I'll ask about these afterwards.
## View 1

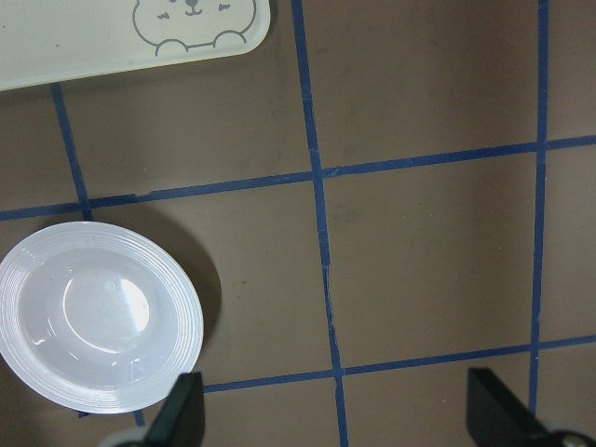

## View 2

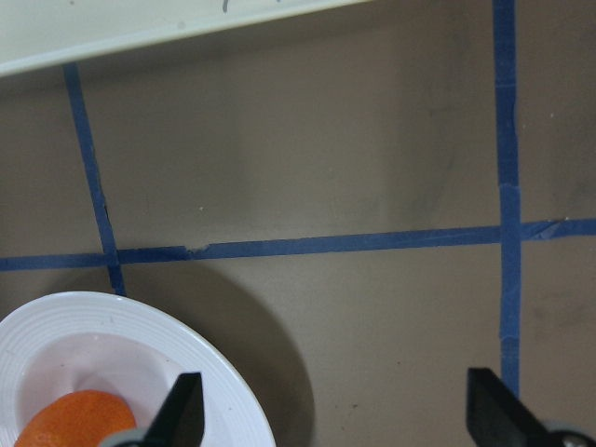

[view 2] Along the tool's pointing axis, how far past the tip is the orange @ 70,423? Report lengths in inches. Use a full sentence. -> The remaining forward travel before the fingers are even with the orange @ 70,423 is 4.0 in.
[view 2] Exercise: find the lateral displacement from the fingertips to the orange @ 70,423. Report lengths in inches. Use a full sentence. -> The lateral shift required before the jaws line up with the orange @ 70,423 is 6.1 in to the left.
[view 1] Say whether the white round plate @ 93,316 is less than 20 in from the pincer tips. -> yep
